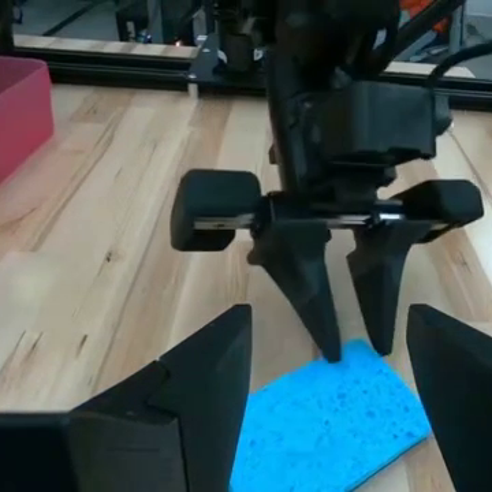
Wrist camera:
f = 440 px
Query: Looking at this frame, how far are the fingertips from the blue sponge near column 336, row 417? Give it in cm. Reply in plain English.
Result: Approximately 13.3 centimetres.
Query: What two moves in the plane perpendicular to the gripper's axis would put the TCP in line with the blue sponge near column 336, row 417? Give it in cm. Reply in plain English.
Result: Go 1.2 centimetres right and 10.1 centimetres down.
